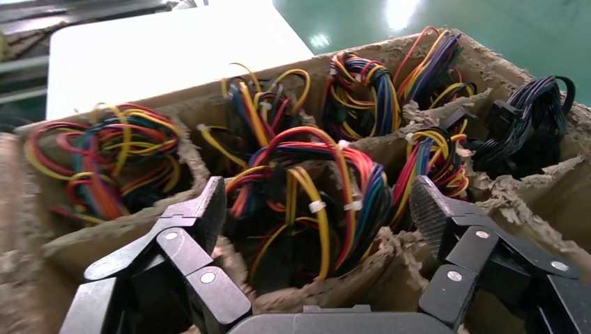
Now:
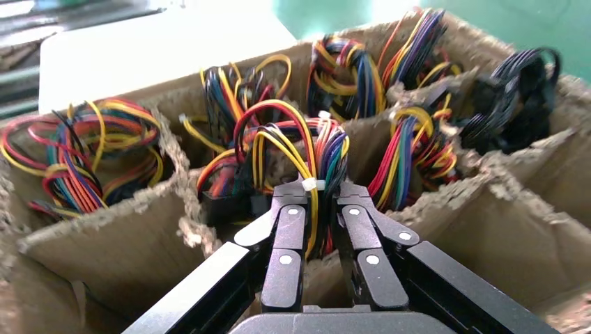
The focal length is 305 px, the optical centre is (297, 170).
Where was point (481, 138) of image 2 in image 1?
[494, 162]
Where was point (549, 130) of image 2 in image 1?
[559, 156]
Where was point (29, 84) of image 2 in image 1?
[35, 74]
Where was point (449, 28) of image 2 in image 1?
[465, 48]
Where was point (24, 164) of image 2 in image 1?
[49, 168]
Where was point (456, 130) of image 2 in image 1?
[469, 152]
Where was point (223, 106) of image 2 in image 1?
[244, 119]
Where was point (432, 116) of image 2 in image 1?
[448, 139]
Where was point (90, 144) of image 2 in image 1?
[112, 150]
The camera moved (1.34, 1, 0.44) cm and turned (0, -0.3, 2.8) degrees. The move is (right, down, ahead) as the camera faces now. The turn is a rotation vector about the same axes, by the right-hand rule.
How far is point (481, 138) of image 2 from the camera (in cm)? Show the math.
In image 1: (494, 162)
Lens distortion: small
Corrected for the turn = (494, 162) rotated by (0, 0.3, -2.8) degrees = (496, 152)
Shift in x = 496 - 481 = 15 px
Pixels from centre = 496 - 297 = 199 px
Depth = (focal length * move right - pixels from centre * move ahead) / shift = (305 * 1.34 - 199 * 0.44) / 15 = (408.7 - 87.56) / 15 = 321.14 / 15 = 21.4 cm
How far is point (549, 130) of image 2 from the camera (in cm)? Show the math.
In image 1: (559, 156)
Lens distortion: small
Corrected for the turn = (559, 156) rotated by (0, 0.3, -2.8) degrees = (561, 143)
Shift in y = 143 - 130 = 13 px
Pixels from centre = 143 - 170 = -27 px
Depth = (focal length * move down - pixels from centre * move ahead) / shift = (305 * 1 - (-27) * 0.44) / 13 = (305 - (-11.88)) / 13 = 316.88 / 13 = 24.4 cm
